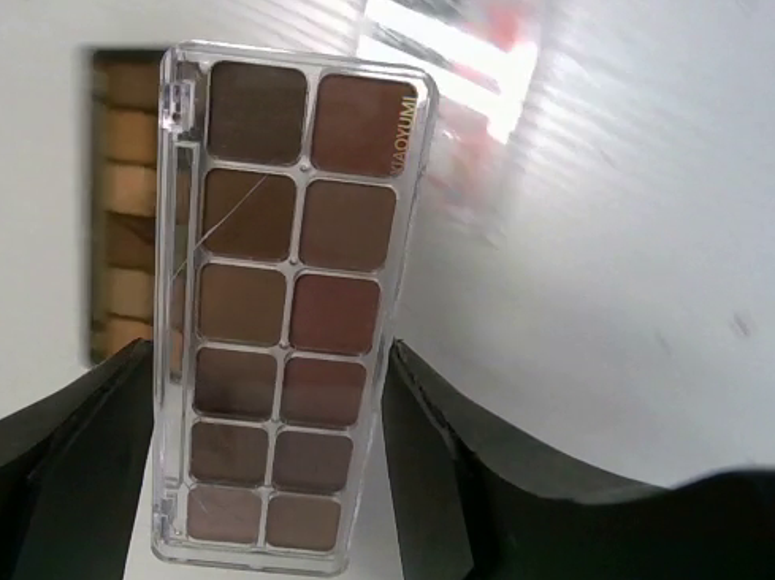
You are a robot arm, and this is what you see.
1. Ignore everything else; how wide is the pinkish flat case? Reply in plain English.
52 millimeters or so.
2. From the camera, how far is the pinkish flat case? Reply in plain English.
Maybe 134 millimeters.
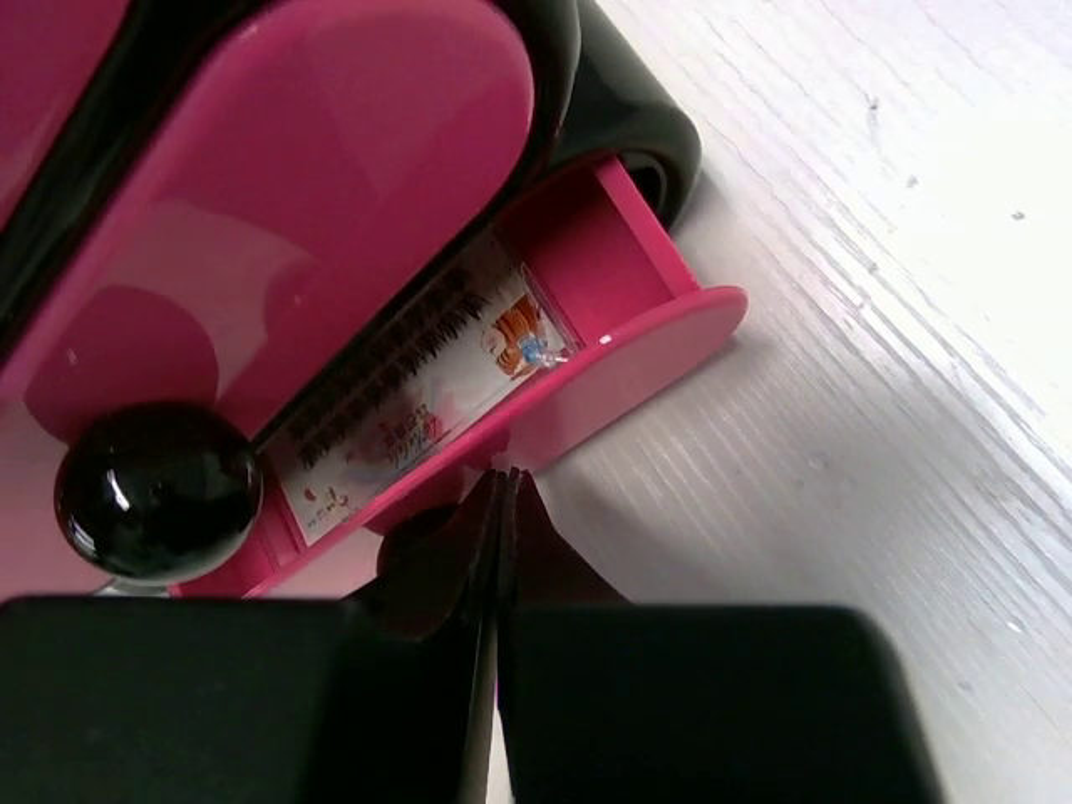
3. Ignore everything else; how wide is the black knob? Reply in plain English.
30 millimeters or so.
4. From the camera, how far is the black knob? Reply in plain English.
Maybe 102 millimeters.
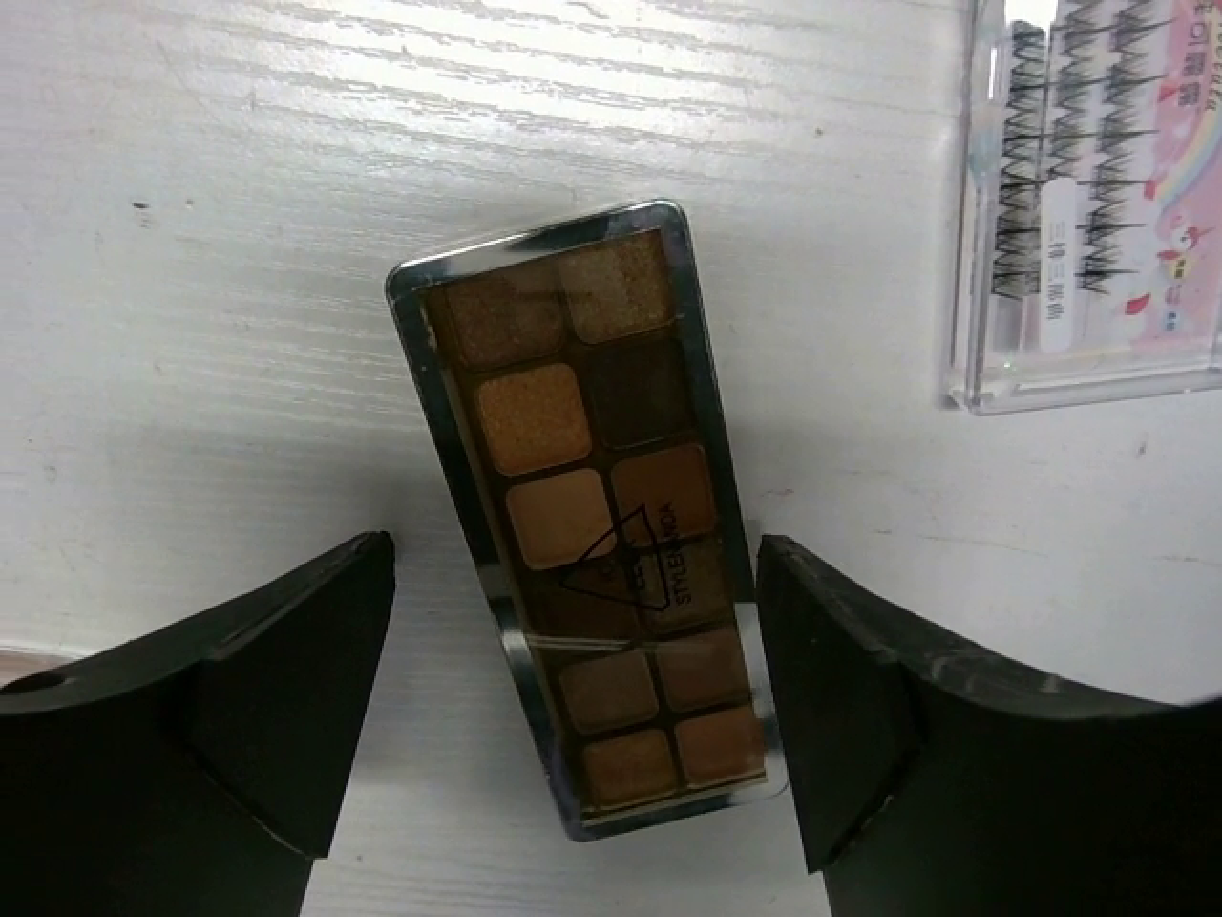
5. Ignore everything else; how wide is the long brown eyeshadow palette? Reply in plain English.
53 millimeters or so.
6. From the camera, how far is the long brown eyeshadow palette? Reply in plain English.
Maybe 147 millimeters.
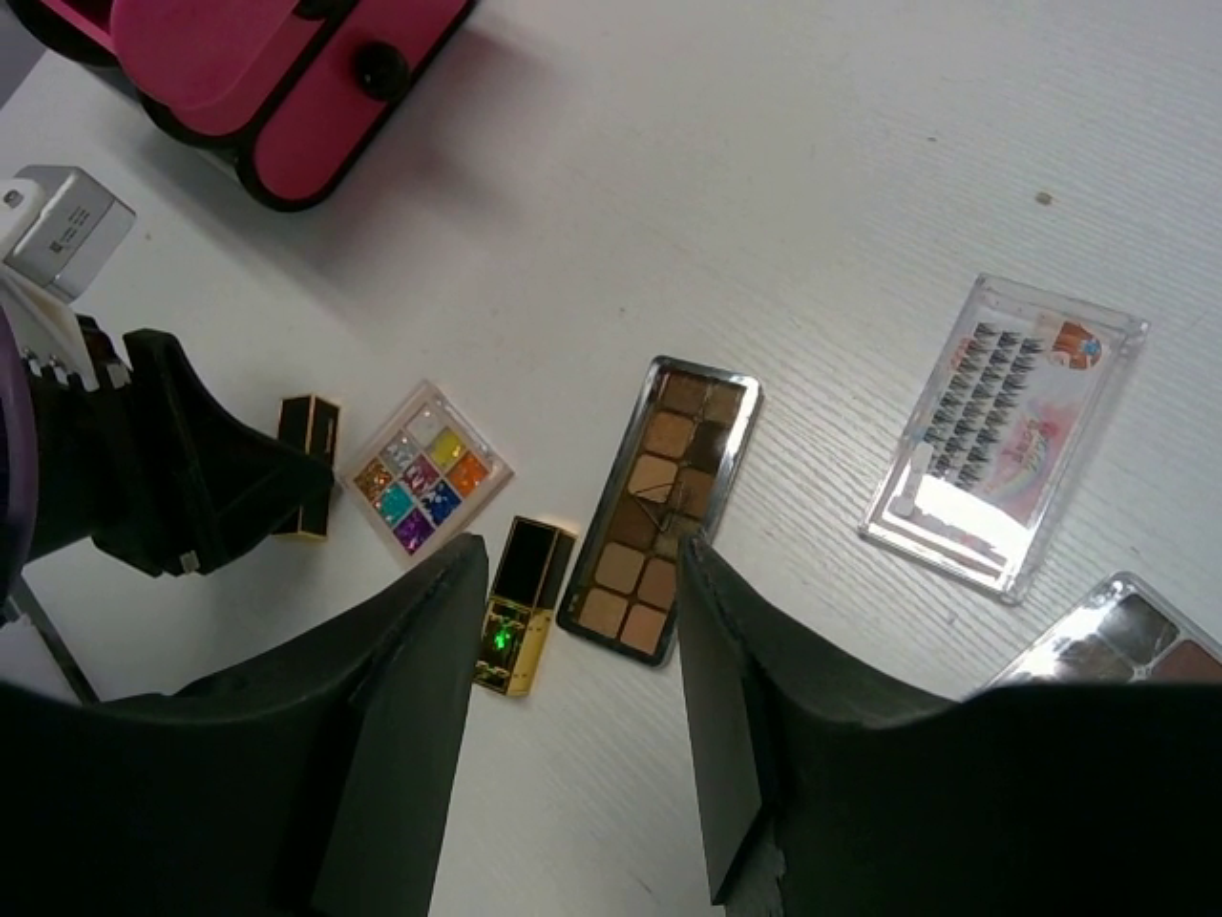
7. Ignore everything else; how wide is the long brown palette? Reply in plain English.
52 millimeters or so.
8. From the camera, how far is the long brown palette? Reply in plain English.
Maybe 326 millimeters.
